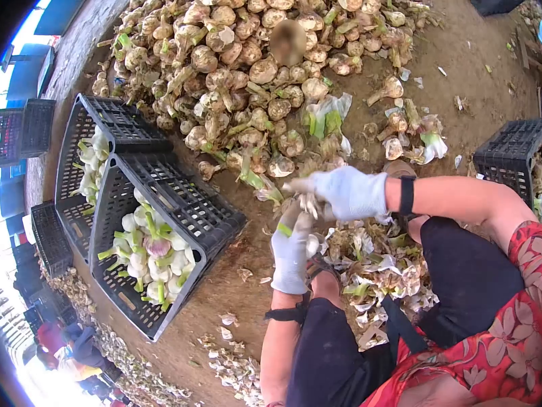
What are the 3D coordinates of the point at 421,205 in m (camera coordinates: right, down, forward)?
(0.218, 0.003, 0.245)

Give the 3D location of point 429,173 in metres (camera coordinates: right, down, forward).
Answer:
(0.407, -0.078, 0.422)

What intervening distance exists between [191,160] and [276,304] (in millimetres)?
427

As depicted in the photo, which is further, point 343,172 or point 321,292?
point 321,292

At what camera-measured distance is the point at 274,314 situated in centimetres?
30.8

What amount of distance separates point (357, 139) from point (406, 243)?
0.30 meters

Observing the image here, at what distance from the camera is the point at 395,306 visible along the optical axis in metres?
0.34

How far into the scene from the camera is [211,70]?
31.5cm

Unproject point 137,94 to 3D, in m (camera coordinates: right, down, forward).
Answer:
(-0.395, -0.307, 0.452)

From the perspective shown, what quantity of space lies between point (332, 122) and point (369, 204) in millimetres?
241

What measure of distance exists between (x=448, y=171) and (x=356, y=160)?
28.1cm

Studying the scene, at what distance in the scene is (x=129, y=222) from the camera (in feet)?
1.52

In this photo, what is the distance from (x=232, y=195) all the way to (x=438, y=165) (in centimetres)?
55.8

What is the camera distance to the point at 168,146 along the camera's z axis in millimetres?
520

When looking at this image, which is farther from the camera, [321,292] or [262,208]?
[262,208]

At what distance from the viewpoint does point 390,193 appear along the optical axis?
0.861 ft

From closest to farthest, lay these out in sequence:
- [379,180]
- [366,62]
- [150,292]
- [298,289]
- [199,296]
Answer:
[379,180]
[298,289]
[366,62]
[150,292]
[199,296]

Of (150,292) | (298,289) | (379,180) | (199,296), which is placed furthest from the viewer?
(199,296)

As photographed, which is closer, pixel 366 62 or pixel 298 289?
pixel 298 289

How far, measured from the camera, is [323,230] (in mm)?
506

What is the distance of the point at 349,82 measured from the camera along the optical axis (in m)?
0.41

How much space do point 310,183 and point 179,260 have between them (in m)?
0.40

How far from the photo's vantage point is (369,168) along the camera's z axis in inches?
17.79
